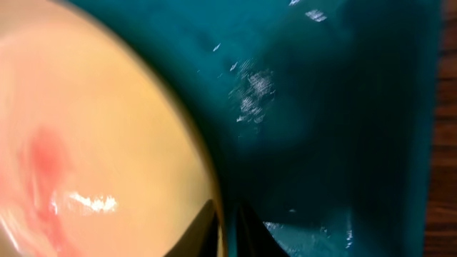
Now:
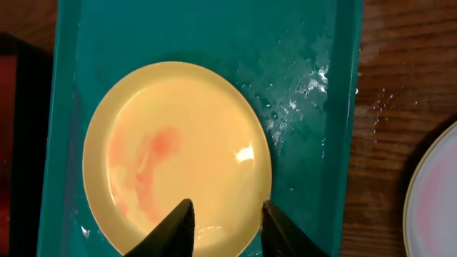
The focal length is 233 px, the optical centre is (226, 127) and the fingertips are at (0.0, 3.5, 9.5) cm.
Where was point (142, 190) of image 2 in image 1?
[53, 234]
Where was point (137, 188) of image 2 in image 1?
[45, 231]
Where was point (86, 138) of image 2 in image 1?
out of view
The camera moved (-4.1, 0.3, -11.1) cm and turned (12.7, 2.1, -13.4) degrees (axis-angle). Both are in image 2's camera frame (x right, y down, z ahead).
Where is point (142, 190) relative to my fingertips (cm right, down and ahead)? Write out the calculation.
In image 1: (53, 234)
Lens distortion: small
Without the rotation = (53, 234) rotated by (-12.7, -2.1, 13.4) degrees = (-13, 255)
Disparity in x = -13 - 142 = -155 px
Pixels from centre = -13 - 226 = -239 px
Depth = (focal length * move right - pixels from centre * move ahead) / disparity = (233 * (-4.1) - (-239) * (-11.1)) / (-155) = (-955.3 - 2652.9) / (-155) = -3608.2 / (-155) = 23.3 cm
Right of the camera = (x - centre x) * depth / focal length = (142 - 226) * 23.3 / 233 = -8.4 cm
Down from the camera = (y - centre y) * depth / focal length = (190 - 127) * 23.3 / 233 = 6.3 cm
Offset = (right, down, depth) - fingertips = (-8.4, 6.3, 23.3) - (0.0, 3.5, 9.5) = (-8.4, 2.8, 13.8) cm
Would the fingertips close on that exact spot? no
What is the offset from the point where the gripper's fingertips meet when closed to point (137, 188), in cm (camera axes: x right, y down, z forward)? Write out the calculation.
In image 1: (45, 231)
Lens distortion: small
Without the rotation = (45, 231) rotated by (-12.7, -2.1, 13.4) degrees = (-20, 249)
Disparity in x = -20 - 137 = -157 px
Pixels from centre = -20 - 226 = -246 px
Depth = (focal length * move right - pixels from centre * move ahead) / disparity = (233 * (-4.1) - (-246) * (-11.1)) / (-157) = (-955.3 - 2730.6) / (-157) = -3685.9 / (-157) = 23.5 cm
Right of the camera = (x - centre x) * depth / focal length = (137 - 226) * 23.5 / 233 = -9.0 cm
Down from the camera = (y - centre y) * depth / focal length = (188 - 127) * 23.5 / 233 = 6.2 cm
Offset = (right, down, depth) - fingertips = (-9.0, 6.2, 23.5) - (0.0, 3.5, 9.5) = (-9.0, 2.7, 14.0) cm
Would the fingertips close on that exact spot? no
